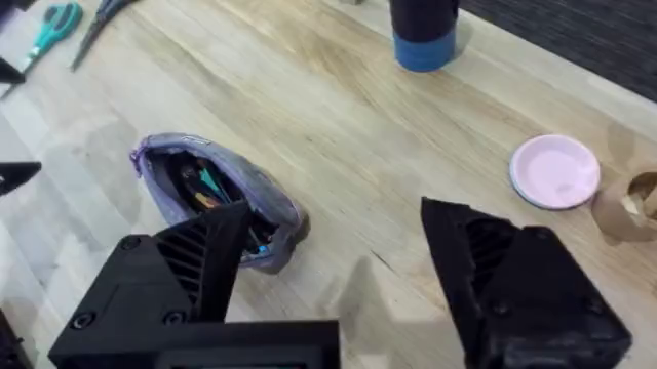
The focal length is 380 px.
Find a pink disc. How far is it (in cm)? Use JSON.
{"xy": [552, 167], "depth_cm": 39.1}
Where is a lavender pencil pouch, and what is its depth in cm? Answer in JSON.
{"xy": [167, 147], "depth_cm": 40.7}
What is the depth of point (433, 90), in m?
0.460
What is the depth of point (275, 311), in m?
0.416
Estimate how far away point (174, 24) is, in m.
0.601
